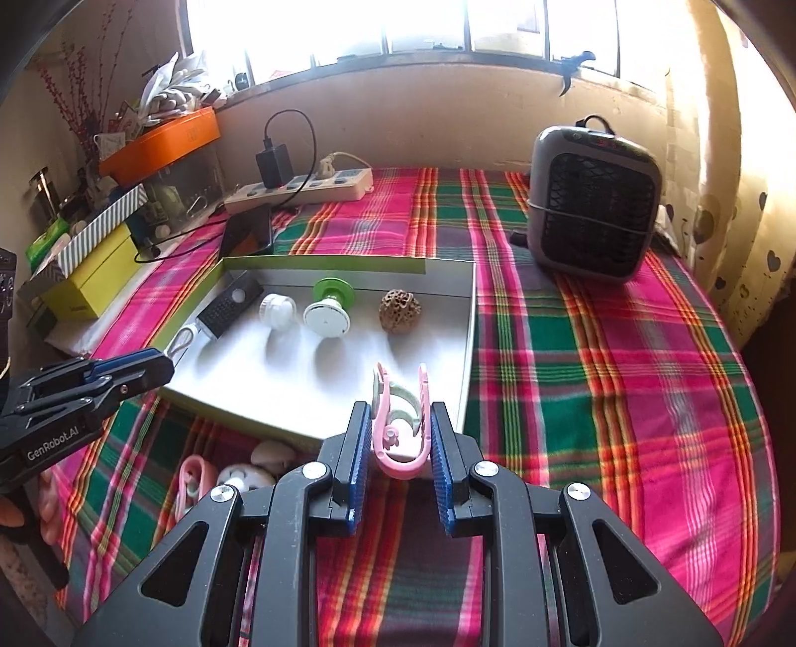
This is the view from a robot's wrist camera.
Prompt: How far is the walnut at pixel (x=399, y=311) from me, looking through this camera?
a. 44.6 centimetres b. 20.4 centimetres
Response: b.

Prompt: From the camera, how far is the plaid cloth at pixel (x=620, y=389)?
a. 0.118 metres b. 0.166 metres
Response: b.

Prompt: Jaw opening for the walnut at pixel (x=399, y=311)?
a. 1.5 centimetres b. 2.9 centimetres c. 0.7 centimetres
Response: b.

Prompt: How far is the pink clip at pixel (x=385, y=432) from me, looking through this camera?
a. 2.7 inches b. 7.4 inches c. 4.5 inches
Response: c.

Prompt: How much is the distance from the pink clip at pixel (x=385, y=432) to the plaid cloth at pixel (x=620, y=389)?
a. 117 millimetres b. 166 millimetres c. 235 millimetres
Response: b.

